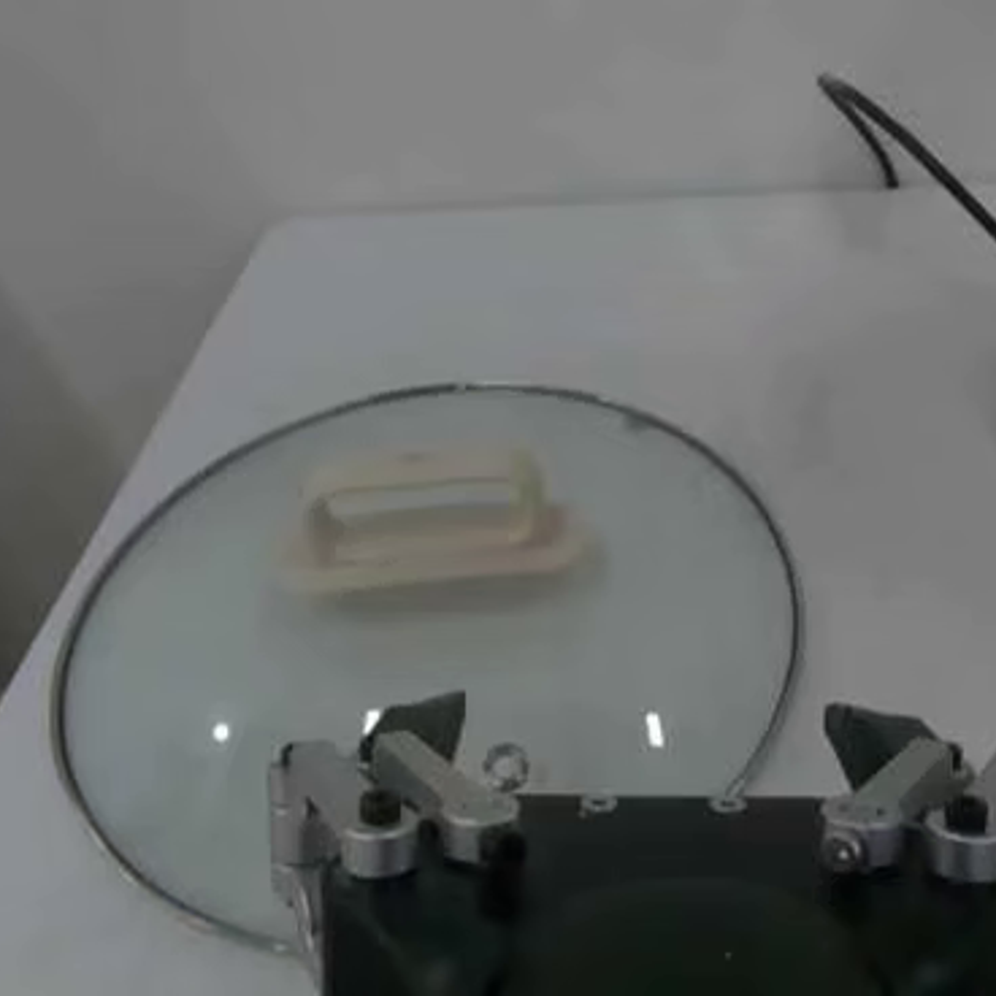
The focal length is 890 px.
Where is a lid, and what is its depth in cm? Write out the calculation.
Pixel: (526, 556)
Edge pixels: (59, 760), (769, 520)
Size in the image = sqrt((769 - 59)^2 + (760 - 520)^2) = 749 px
True size ≈ 27.8 cm
Distance from the camera = focal length * true size / size in the image = 890 * 27.8 / 749 = 33.0 cm
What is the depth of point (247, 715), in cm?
30.8
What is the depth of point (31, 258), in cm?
62.6
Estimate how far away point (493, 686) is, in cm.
31.8
